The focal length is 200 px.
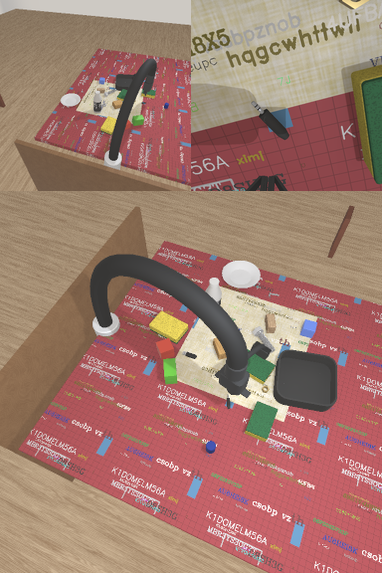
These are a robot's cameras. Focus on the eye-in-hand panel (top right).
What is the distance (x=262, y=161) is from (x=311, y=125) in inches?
2.50

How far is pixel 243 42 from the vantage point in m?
0.165

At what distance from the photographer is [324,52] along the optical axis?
0.554 feet

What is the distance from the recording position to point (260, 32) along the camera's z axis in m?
0.162

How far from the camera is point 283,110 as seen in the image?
0.189 m

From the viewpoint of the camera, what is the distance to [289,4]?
15.5 centimetres

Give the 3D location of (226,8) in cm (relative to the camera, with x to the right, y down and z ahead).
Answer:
(-4.6, -6.6, 15.5)

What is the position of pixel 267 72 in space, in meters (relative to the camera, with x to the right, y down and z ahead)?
(-0.016, -0.020, 0.175)

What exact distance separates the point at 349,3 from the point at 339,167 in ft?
0.514

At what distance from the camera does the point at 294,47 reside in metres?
0.167

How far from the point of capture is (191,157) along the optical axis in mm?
207

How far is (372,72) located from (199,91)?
0.146m

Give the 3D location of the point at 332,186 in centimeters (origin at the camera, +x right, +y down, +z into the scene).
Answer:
(5.0, 10.0, 22.4)

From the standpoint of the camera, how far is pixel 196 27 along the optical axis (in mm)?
160

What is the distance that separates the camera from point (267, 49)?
0.167 m
